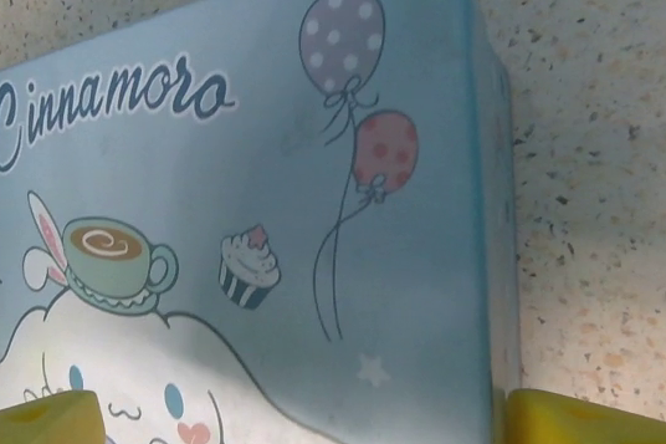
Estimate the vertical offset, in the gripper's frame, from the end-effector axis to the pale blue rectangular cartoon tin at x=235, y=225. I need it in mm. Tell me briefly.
Just 32 millimeters up.
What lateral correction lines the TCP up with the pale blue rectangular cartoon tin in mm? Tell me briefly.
Something like 13 millimeters left.
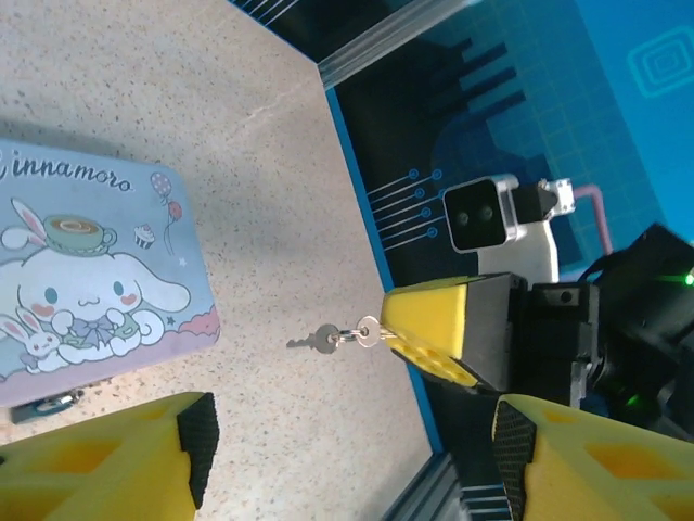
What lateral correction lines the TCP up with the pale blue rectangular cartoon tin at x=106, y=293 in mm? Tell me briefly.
Something like 135 millimeters left.
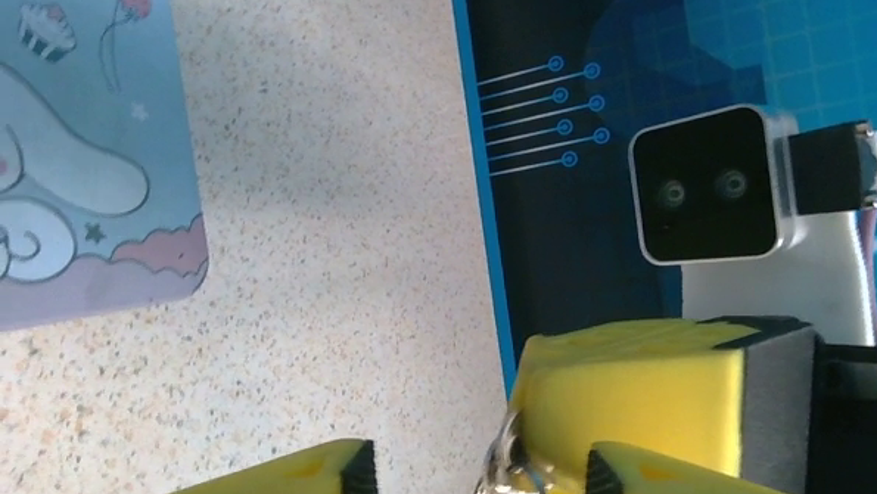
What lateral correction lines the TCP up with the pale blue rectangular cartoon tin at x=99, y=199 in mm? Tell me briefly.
Something like 107 millimeters left.
